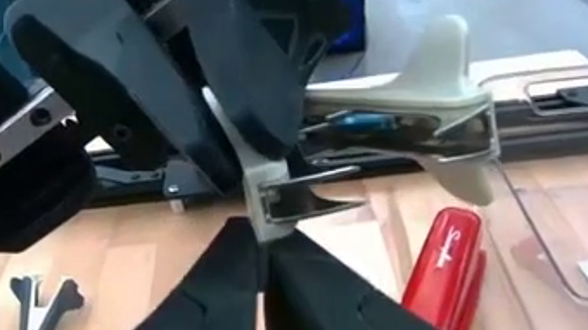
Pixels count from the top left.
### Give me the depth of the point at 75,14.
5.2 inches

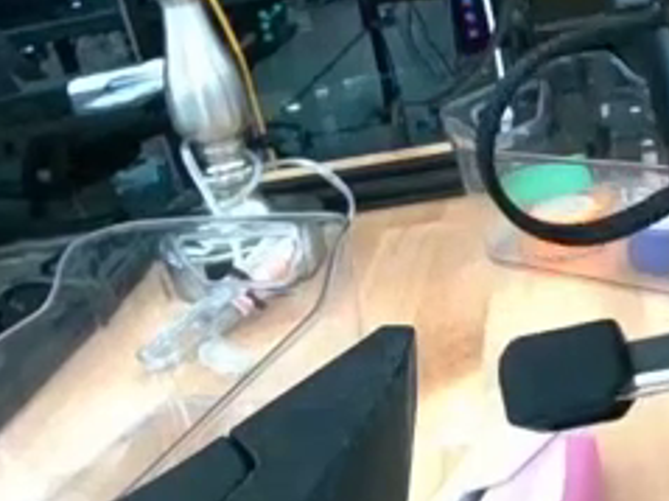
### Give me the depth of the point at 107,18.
144.2 inches

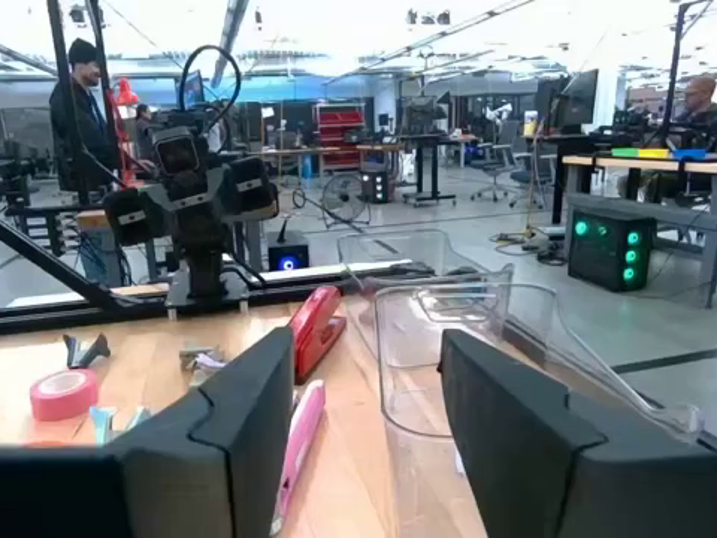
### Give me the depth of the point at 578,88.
150.1 inches

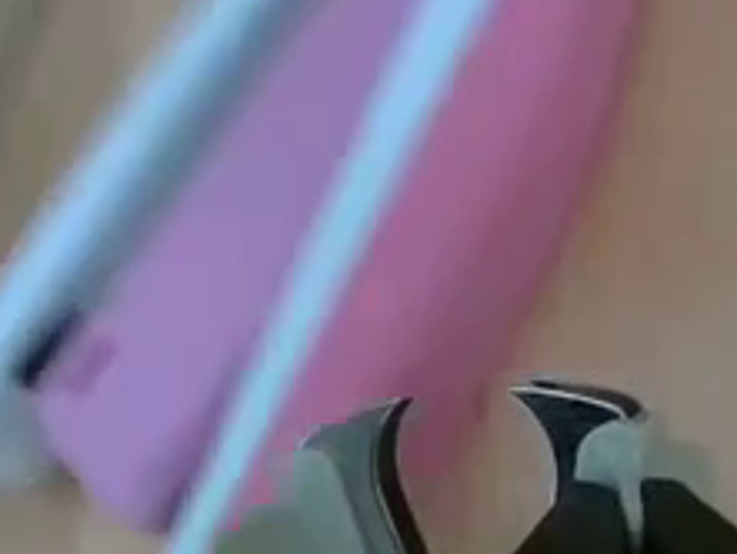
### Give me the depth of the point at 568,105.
6.4 inches

